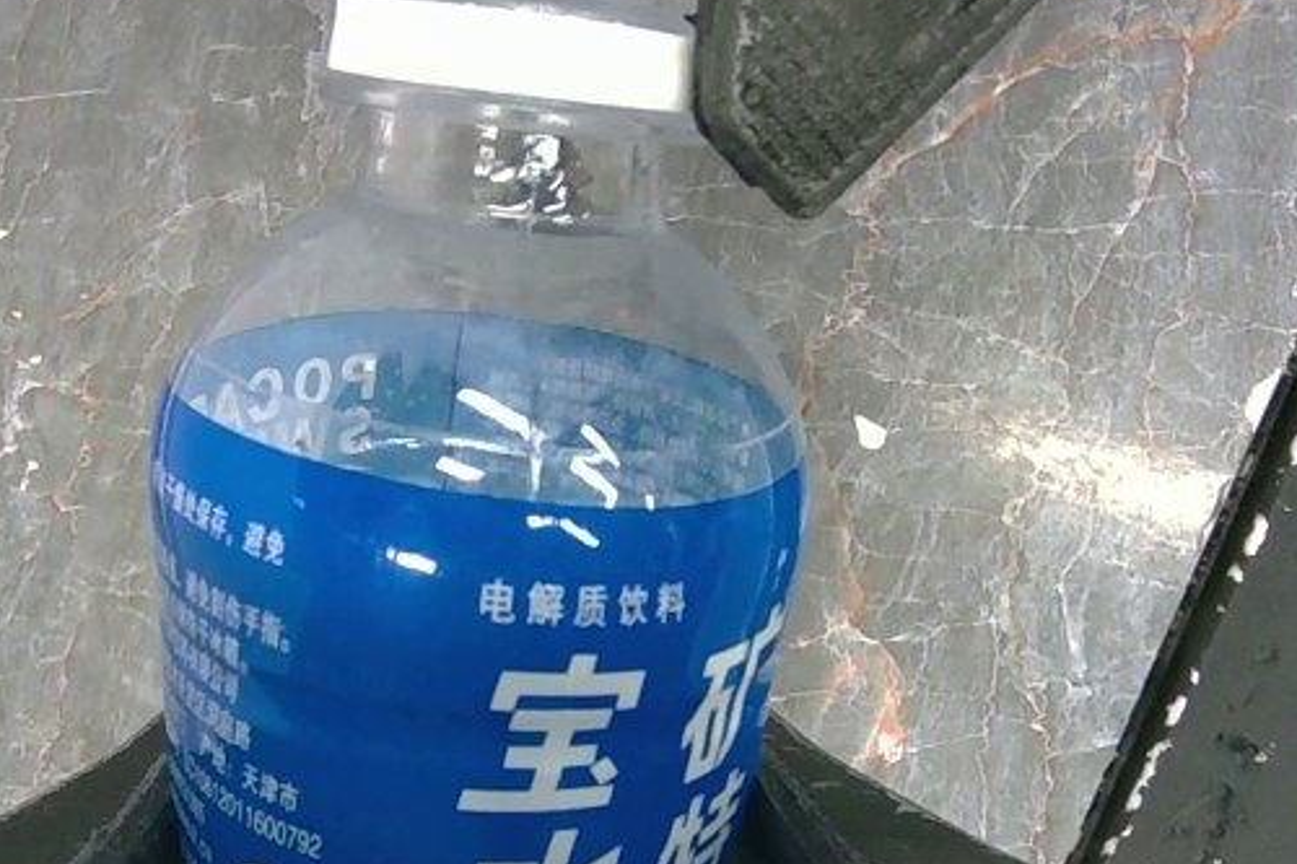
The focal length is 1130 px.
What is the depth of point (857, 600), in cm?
26.0
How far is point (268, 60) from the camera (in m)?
0.314
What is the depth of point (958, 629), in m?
0.254
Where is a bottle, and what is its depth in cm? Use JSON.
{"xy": [483, 496], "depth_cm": 7.6}
